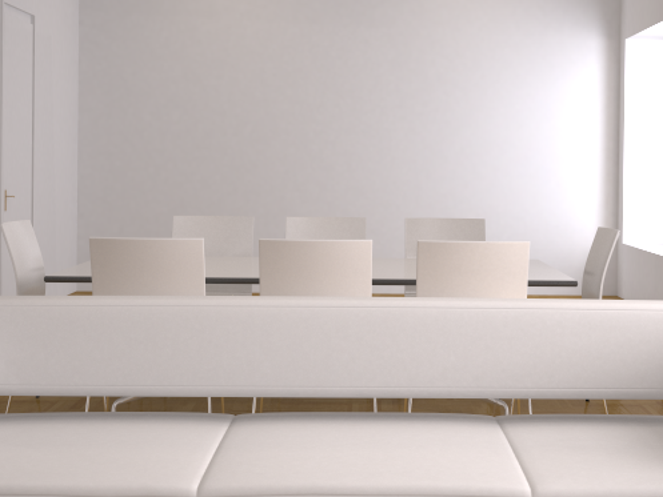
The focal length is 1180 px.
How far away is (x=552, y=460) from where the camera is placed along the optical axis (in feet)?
9.48

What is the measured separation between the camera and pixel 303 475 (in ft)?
9.05

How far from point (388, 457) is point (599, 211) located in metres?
8.78

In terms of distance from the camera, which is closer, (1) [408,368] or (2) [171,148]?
(1) [408,368]

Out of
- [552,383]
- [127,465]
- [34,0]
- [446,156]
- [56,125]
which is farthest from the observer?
[446,156]

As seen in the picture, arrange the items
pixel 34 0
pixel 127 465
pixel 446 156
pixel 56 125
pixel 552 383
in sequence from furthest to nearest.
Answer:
pixel 446 156
pixel 56 125
pixel 34 0
pixel 552 383
pixel 127 465

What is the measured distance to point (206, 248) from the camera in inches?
275

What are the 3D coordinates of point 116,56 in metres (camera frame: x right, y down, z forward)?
(-2.04, -1.83, 11.32)

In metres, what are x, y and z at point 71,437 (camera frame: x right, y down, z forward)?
(-0.67, 0.49, 3.13)

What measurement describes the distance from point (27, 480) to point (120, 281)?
7.63 ft

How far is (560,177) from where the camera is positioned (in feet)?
37.0

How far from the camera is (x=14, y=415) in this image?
3450 mm

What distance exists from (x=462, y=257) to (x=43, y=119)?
6.16 metres

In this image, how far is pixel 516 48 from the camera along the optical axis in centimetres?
1120

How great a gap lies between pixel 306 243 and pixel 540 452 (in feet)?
6.91

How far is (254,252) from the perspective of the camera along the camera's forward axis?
11.4m

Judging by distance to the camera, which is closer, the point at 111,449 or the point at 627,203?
the point at 111,449

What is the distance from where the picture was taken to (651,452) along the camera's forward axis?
2.96m

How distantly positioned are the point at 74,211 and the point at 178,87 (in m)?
1.52

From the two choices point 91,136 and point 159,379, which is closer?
point 159,379

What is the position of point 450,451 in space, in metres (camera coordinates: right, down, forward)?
(0.30, 0.50, 2.97)

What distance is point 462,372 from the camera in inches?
129

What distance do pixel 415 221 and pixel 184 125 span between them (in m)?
4.87
